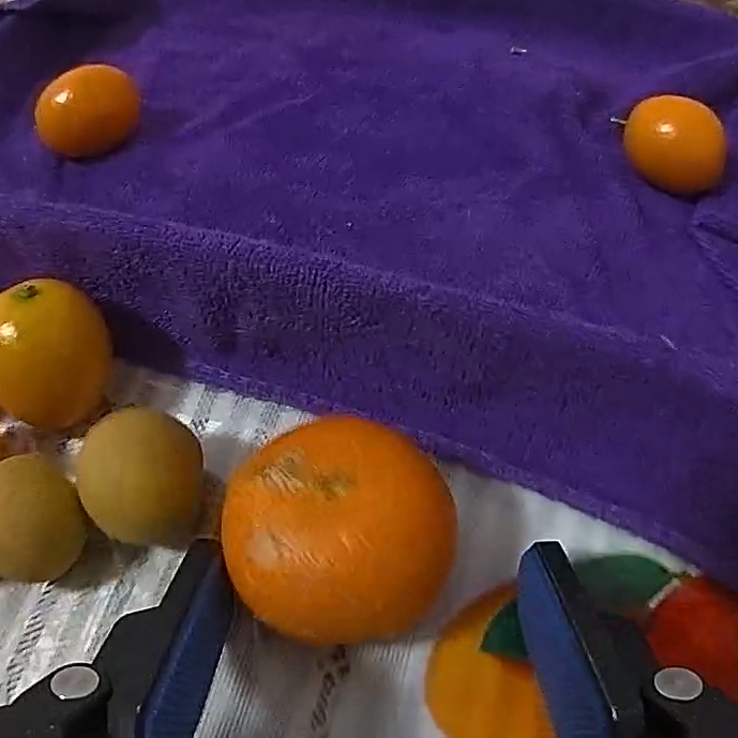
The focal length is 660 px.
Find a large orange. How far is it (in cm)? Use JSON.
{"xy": [336, 521], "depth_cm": 9.9}
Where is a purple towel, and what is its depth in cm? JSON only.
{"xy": [372, 197], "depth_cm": 18.4}
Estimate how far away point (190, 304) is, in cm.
13.6
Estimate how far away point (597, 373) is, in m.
0.113
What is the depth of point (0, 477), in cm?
11.3
